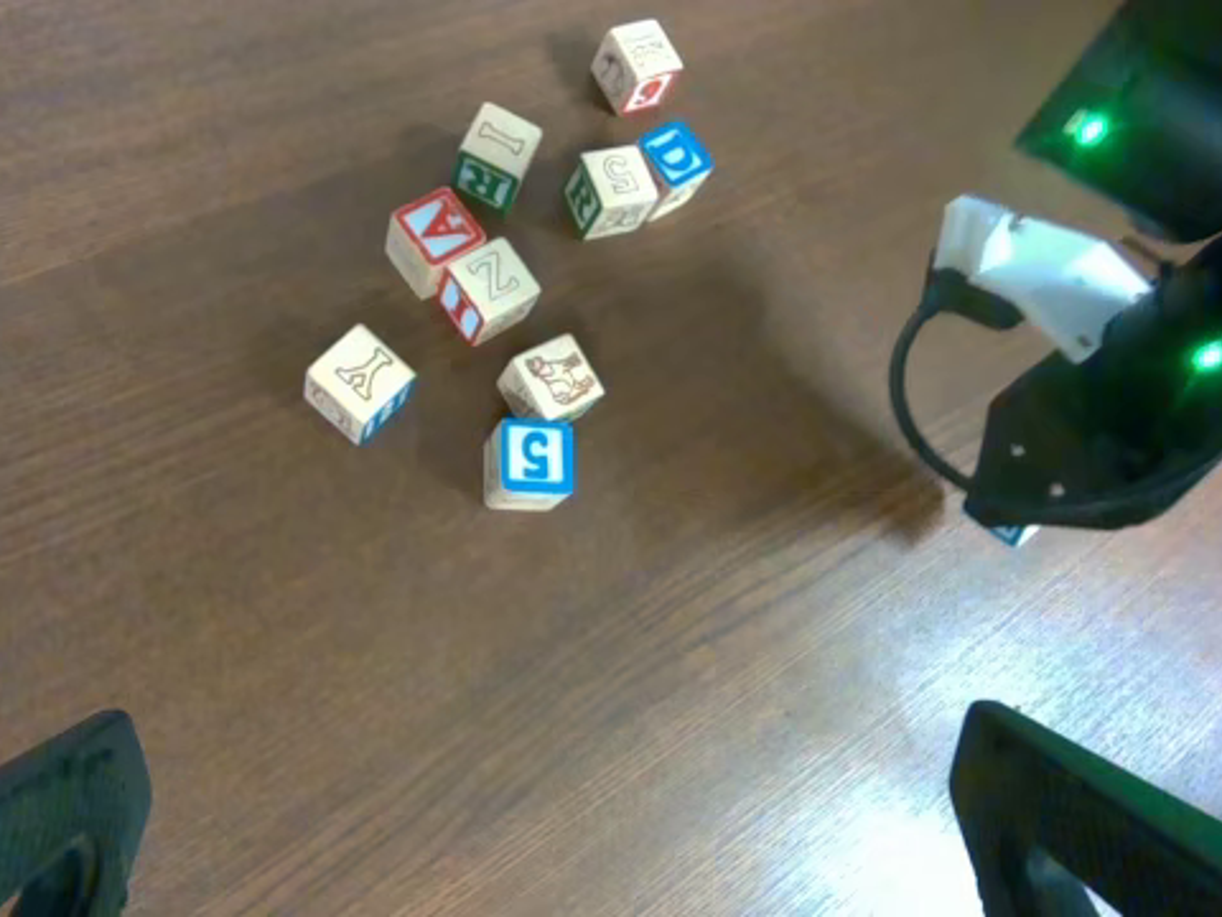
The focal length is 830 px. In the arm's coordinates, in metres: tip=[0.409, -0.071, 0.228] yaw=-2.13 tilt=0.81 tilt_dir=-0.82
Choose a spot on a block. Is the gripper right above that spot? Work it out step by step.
Block: at (357, 380)
Going straight down, the gripper lands at: (385, 736)
Offset right in the image ≈ -0.023 m
Offset up in the image ≈ 0.129 m
Image right, in the arm's axes = (cos(yaw), sin(yaw)) = (cos(-2.13), sin(-2.13)) = (-0.531, -0.848)
Image up, in the arm's axes = (-sin(yaw), cos(yaw)) = (0.848, -0.531)
Move = offset right × image right + offset up × image up = -0.023 × (-0.531, -0.848) + 0.129 × (0.848, -0.531) = (0.122, -0.049) m
Target = tip + move = (0.409, -0.071) + (0.122, -0.049) = (0.531, -0.120) m
Length of the move = √(0.122² + (-0.049)²) = 0.131 m
Lined up (within 0.02 m)? 0.131 ≥ 0.02, so no
